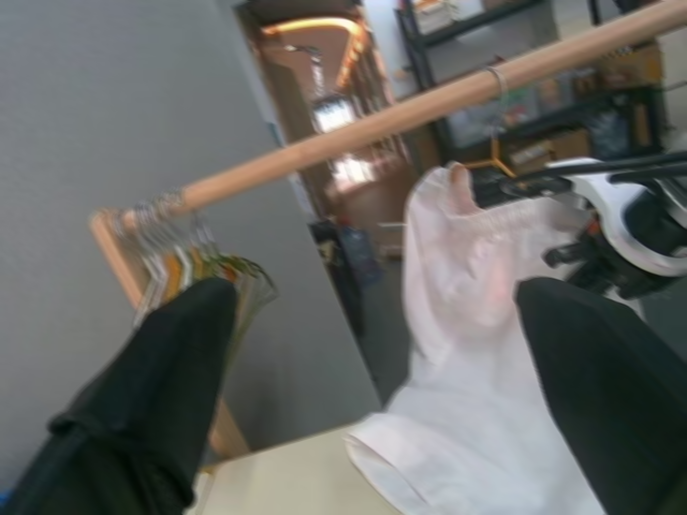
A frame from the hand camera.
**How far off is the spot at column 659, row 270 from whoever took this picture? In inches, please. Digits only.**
11.1

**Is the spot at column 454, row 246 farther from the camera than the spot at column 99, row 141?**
no

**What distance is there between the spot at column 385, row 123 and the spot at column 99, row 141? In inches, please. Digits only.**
18.2

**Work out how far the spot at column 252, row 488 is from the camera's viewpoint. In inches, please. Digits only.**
18.1

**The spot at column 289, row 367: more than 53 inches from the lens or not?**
no

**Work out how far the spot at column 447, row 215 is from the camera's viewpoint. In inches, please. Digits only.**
16.5

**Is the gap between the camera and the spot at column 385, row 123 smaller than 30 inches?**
yes

